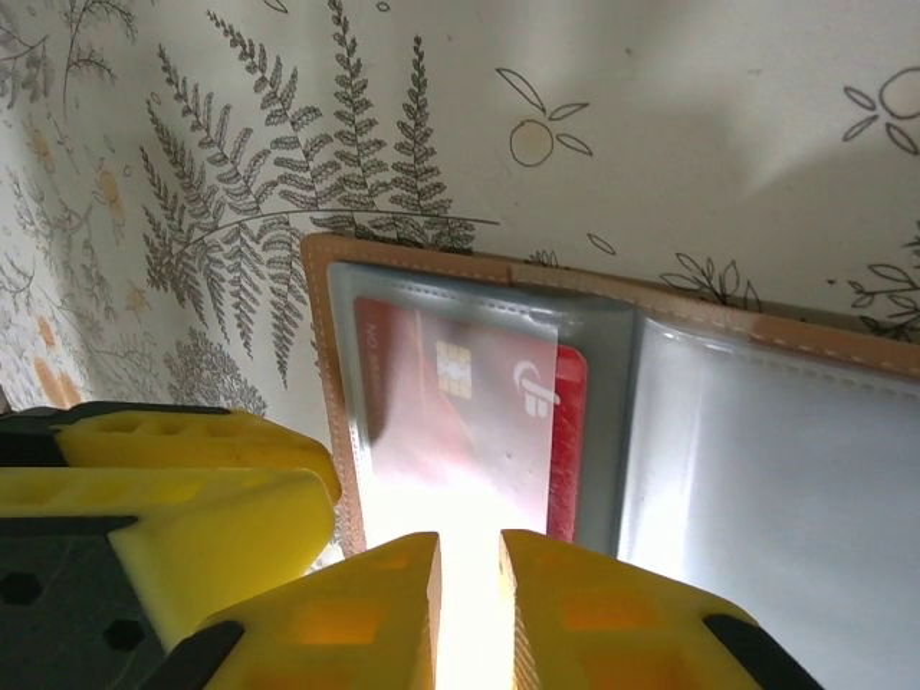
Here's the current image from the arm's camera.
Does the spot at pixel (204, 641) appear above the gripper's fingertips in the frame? No.
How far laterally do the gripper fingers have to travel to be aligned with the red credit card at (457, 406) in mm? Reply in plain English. I'd say 2 millimeters left.
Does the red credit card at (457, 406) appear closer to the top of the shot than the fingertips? Yes.
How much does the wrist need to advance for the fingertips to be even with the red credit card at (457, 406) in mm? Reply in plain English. Around 28 millimeters to go.
